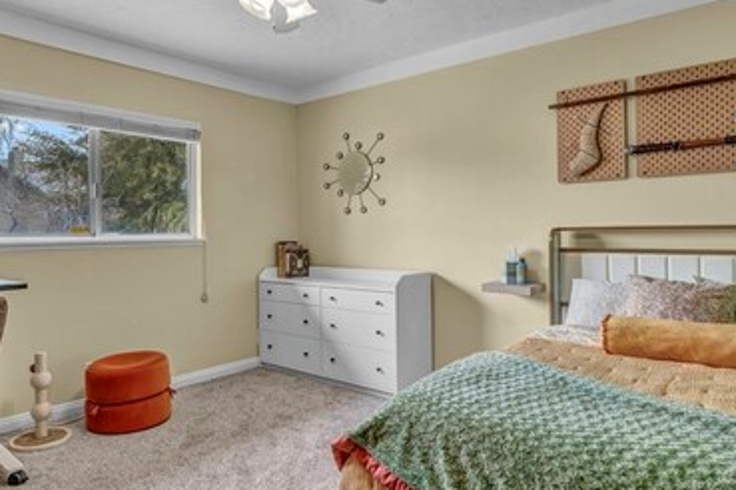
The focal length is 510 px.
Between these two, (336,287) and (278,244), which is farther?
(278,244)

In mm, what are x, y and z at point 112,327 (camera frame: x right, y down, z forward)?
(-1789, 572, 3434)

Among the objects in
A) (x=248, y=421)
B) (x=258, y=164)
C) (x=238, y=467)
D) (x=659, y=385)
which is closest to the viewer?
(x=659, y=385)

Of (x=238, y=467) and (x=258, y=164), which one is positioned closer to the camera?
(x=238, y=467)

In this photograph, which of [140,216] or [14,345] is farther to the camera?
[140,216]

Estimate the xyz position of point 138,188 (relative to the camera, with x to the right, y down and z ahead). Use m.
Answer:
(-1.75, -0.43, 3.72)

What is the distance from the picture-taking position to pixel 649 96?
10.2 ft

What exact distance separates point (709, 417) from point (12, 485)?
2.81 m

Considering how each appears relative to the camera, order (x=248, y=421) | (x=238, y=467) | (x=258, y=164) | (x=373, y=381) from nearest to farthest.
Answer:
(x=238, y=467) → (x=248, y=421) → (x=373, y=381) → (x=258, y=164)

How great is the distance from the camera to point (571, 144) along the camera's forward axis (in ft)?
11.0

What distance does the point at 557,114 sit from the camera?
11.2ft

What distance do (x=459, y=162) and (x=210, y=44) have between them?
199 centimetres

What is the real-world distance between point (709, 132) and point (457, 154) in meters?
1.49

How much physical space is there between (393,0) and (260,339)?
2907mm

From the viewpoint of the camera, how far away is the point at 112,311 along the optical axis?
11.3 ft

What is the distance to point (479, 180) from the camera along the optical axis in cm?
378

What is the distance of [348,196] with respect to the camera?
447cm

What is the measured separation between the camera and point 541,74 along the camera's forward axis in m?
3.48

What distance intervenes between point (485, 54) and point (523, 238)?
132 centimetres

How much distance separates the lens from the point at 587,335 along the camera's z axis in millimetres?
2753

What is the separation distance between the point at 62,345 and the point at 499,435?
2.86 m

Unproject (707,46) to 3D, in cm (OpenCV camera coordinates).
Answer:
(182, -109, 296)

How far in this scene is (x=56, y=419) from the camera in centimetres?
309
